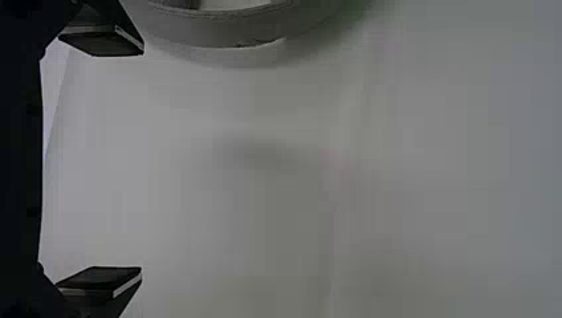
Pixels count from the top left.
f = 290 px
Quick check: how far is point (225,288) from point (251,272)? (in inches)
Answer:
1.0 inches.
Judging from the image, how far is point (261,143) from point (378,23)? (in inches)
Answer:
5.8 inches.
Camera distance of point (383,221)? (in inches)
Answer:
9.2 inches.
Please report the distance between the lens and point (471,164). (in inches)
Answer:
9.3 inches.
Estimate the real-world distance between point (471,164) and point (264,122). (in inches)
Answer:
6.9 inches.
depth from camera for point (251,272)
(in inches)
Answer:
9.1 inches.
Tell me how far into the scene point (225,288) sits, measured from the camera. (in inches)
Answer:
9.1 inches.
